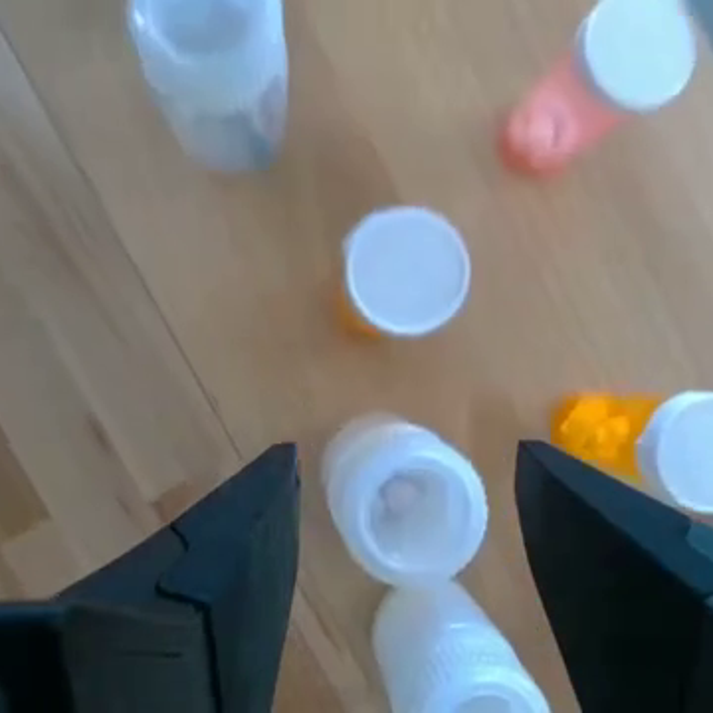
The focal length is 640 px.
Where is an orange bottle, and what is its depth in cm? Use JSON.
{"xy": [403, 276], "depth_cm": 13.0}
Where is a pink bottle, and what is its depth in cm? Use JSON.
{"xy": [605, 80], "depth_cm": 14.6}
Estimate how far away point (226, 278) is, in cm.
18.5
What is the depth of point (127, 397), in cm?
32.3
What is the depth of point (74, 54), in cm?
18.0
